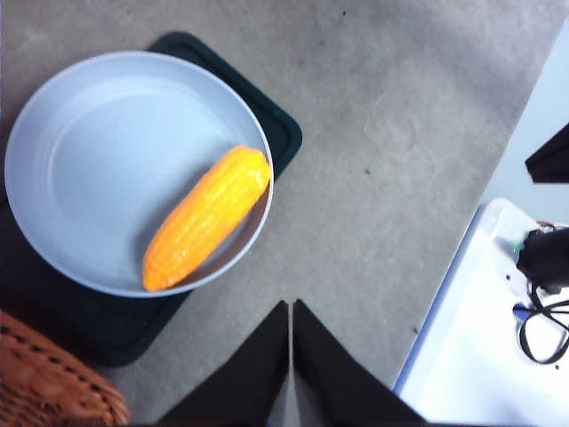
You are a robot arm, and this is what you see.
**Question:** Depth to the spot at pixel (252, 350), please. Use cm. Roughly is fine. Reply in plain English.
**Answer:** Measured from the camera, the spot at pixel (252, 350) is 9 centimeters away.

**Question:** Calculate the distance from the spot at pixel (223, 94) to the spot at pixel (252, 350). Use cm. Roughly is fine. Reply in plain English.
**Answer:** A straight line from the spot at pixel (223, 94) to the spot at pixel (252, 350) would be 32 centimeters long.

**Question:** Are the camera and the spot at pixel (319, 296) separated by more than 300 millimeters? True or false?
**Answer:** true

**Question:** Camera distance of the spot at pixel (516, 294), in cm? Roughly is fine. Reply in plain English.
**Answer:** The distance from the camera to the spot at pixel (516, 294) is 44 centimeters.

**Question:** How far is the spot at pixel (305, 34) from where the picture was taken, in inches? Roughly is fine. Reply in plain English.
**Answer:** The spot at pixel (305, 34) sits 18 inches from the camera.

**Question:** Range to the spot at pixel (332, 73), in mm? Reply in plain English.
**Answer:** Relative to the camera, the spot at pixel (332, 73) sits at a depth of 447 millimeters.

